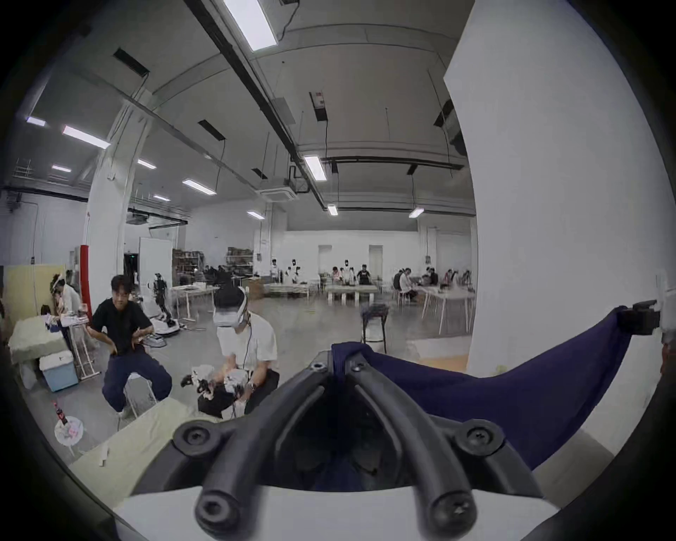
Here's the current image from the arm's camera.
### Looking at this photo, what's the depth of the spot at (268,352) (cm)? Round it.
around 114 cm

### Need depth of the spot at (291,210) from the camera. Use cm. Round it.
around 776 cm

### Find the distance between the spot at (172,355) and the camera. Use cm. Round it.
around 228 cm

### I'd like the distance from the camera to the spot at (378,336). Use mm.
around 2850 mm

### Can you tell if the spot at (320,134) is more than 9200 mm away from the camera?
no

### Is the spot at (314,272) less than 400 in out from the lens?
yes

